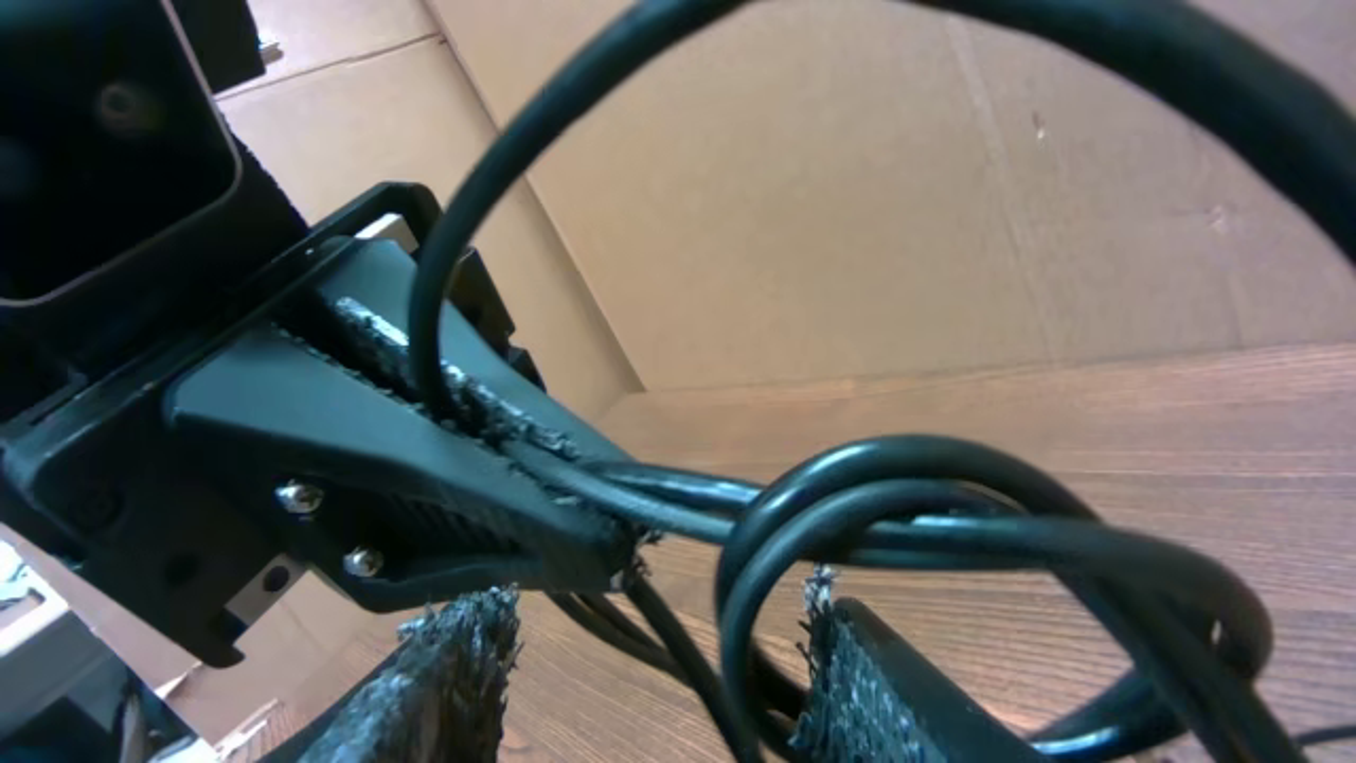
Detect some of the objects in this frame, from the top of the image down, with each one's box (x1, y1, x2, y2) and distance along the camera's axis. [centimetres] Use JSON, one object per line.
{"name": "brown cardboard panel", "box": [439, 2, 1047, 388], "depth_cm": 75.6}
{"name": "brown cardboard panel", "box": [951, 23, 1216, 225], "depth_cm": 55.1}
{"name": "brown cardboard panel", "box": [1225, 201, 1356, 348], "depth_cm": 51.4}
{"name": "brown cardboard panel", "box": [1028, 216, 1242, 362], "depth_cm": 60.1}

